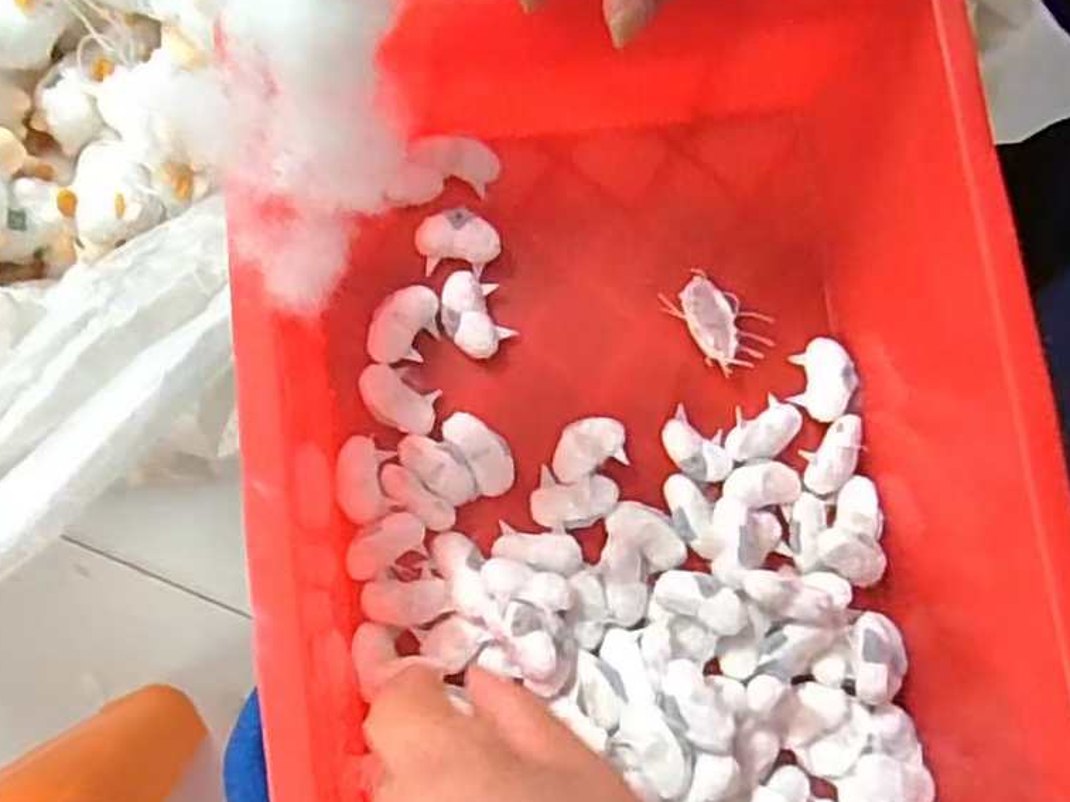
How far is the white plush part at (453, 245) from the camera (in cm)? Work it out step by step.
Edge pixels: (414, 241), (501, 241)
Actual size ≈ 3.4 cm
Size in pixels = 501 - 414 = 87 px
Focal length ≈ 910 px
Distance = focal length * actual size / size in pixels = 910 * 3.4 / 87 = 35.6 cm
